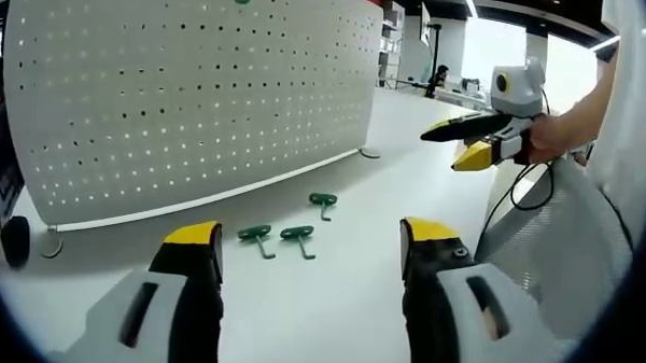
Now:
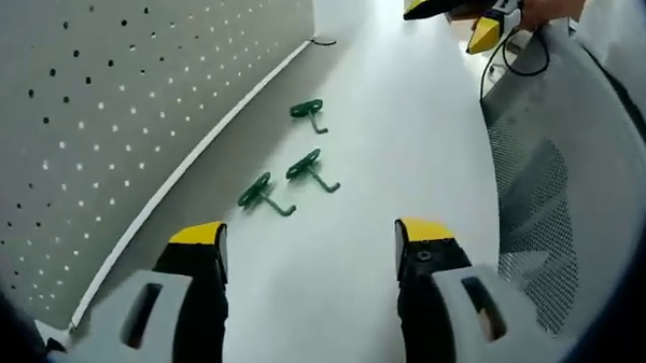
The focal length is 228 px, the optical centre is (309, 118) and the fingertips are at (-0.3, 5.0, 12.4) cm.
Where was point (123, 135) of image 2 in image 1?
[169, 156]
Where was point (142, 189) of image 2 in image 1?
[164, 197]
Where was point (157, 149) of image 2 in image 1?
[188, 179]
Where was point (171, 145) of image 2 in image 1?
[200, 182]
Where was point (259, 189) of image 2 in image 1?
[257, 234]
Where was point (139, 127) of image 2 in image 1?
[182, 158]
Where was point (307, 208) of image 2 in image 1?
[284, 261]
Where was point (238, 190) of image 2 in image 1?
[242, 226]
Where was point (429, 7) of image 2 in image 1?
[445, 131]
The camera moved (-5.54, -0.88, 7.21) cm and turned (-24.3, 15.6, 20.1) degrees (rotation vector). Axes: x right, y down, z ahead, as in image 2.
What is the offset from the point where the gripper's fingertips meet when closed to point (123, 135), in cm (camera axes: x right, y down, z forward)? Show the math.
Match in image 1: (169, 156)
Lens distortion: too large to triangulate
Estimated depth ~ 15.8 cm
Right of the camera ~ -17.1 cm
Down from the camera ~ 1.6 cm
From the fingertips = (right, down, depth) - fingertips = (-17.1, 1.6, 15.8) - (-0.3, 5.0, 12.4) = (-16.8, -3.4, 3.4) cm
Would the fingertips close on that exact spot? no
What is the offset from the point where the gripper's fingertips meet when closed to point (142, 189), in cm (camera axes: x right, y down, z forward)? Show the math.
Match in image 1: (164, 197)
Lens distortion: too large to triangulate
Estimated depth ~ 18.5 cm
Right of the camera ~ -17.6 cm
Down from the camera ~ 7.5 cm
From the fingertips = (right, down, depth) - fingertips = (-17.6, 7.5, 18.5) - (-0.3, 5.0, 12.4) = (-17.3, 2.5, 6.1) cm
Would the fingertips close on that exact spot? no
